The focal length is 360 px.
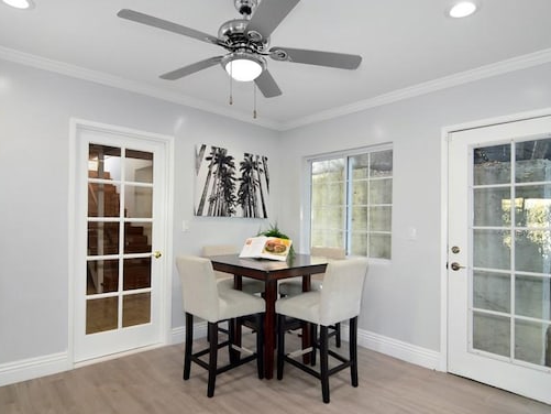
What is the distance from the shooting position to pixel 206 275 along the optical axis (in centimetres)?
248

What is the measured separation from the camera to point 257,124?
4382 mm

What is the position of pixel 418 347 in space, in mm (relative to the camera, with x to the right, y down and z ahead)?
(1267, 1247, 3174)

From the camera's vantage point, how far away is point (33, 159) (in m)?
2.75

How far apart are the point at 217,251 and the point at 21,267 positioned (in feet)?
5.51

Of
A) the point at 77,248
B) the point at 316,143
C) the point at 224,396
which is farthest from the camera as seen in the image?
the point at 316,143

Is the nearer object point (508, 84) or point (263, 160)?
point (508, 84)

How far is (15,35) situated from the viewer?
244cm

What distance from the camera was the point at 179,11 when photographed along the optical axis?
2.15 meters

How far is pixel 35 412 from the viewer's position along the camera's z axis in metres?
2.24

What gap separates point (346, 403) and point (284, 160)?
292cm

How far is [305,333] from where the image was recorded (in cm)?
307

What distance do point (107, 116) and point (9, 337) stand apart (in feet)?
6.27

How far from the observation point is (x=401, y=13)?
2.16 m

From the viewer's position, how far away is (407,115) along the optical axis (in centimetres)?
336

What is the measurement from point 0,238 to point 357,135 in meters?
3.24

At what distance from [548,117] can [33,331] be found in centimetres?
412

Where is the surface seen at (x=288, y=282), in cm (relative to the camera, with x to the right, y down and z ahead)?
(12, 73, 343)

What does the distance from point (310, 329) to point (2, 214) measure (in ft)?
8.40

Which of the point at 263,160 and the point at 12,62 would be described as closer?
the point at 12,62

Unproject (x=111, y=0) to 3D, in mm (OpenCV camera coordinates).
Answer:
(-930, -1167, 2053)

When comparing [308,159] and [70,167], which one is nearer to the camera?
[70,167]

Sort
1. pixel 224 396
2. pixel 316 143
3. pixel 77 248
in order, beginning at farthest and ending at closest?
pixel 316 143 > pixel 77 248 > pixel 224 396
